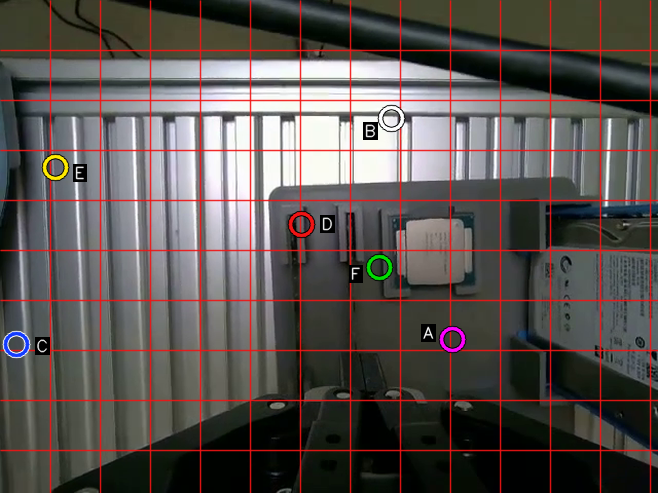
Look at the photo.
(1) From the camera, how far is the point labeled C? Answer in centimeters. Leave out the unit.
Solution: 27.7
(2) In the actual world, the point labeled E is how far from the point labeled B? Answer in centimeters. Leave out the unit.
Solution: 23.0
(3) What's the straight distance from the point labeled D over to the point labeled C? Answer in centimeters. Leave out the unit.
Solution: 21.8
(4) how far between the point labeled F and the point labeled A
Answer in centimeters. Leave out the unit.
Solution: 7.1
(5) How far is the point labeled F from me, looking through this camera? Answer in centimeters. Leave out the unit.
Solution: 27.1
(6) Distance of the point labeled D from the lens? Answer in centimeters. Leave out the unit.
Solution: 24.5
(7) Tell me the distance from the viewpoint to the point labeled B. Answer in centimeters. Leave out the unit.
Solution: 27.3
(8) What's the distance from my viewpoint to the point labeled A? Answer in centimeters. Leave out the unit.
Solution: 27.6
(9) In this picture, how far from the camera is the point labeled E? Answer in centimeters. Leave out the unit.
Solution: 27.1
